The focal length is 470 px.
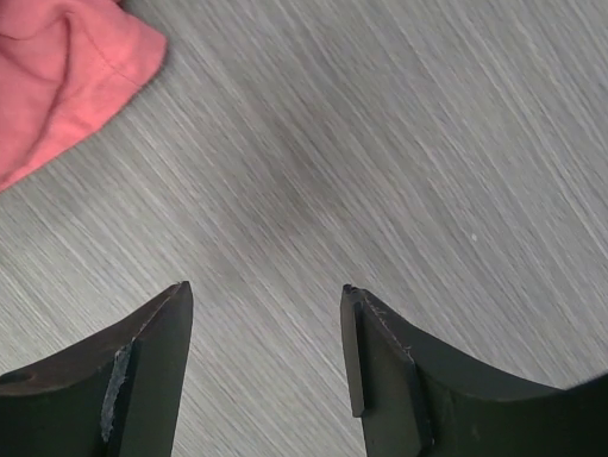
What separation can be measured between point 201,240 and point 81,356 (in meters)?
0.159

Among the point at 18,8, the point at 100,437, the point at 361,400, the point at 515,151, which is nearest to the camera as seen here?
the point at 100,437

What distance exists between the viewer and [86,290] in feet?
0.782

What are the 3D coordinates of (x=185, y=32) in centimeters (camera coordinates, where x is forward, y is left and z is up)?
(22.8, 5.9, 9.6)

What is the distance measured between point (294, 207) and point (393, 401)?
0.158 meters

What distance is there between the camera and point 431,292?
258mm

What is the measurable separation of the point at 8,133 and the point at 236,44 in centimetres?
11.5

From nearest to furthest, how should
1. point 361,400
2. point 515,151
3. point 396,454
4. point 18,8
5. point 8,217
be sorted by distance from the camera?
point 396,454 < point 361,400 < point 18,8 < point 8,217 < point 515,151

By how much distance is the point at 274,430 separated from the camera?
0.258 m

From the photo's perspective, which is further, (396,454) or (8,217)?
(8,217)

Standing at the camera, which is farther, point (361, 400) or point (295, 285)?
point (295, 285)

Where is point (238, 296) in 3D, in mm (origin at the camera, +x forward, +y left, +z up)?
(247, 35, -37)

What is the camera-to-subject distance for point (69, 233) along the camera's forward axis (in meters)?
0.234

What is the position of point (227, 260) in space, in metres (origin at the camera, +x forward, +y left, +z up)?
(0.244, 0.040, -0.017)

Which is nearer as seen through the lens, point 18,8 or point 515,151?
point 18,8

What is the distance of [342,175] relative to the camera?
24.5cm

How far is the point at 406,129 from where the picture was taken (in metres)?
0.246

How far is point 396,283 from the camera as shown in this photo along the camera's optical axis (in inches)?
10.04

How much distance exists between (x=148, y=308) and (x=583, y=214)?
24.2 centimetres

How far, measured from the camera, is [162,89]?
0.756 feet

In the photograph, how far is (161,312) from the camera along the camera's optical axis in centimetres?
11.3

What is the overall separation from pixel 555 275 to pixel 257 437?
189mm

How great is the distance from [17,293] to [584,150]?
1.019ft
